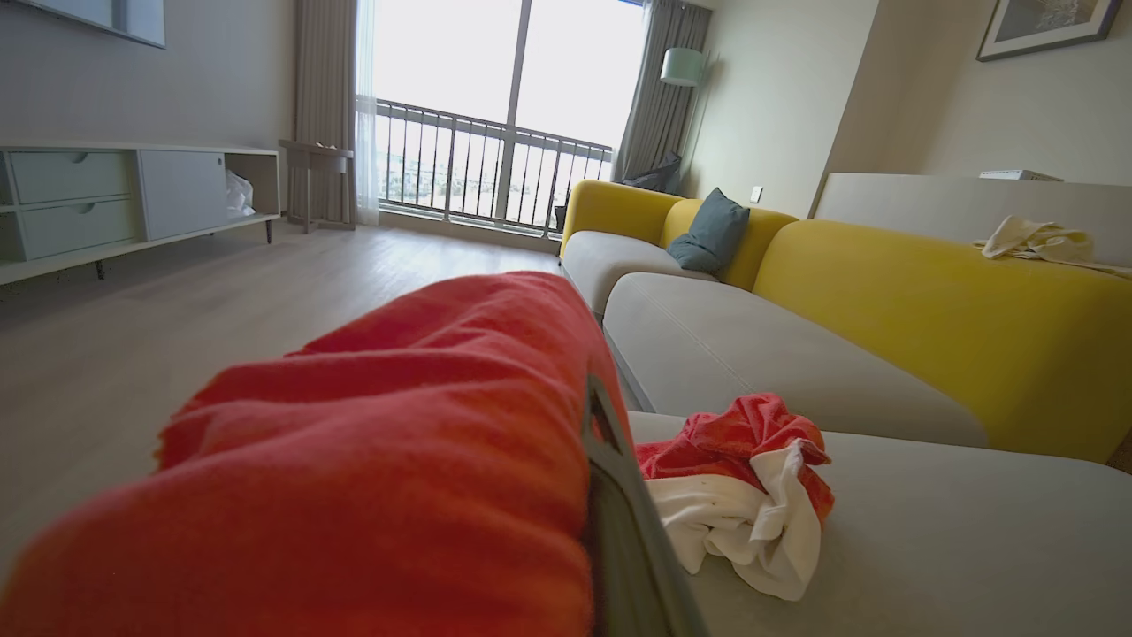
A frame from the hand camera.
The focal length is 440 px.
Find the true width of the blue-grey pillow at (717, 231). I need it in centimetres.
About 33.3 centimetres, judging by the image.

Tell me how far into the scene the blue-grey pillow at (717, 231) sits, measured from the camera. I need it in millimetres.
The depth is 1871 millimetres.

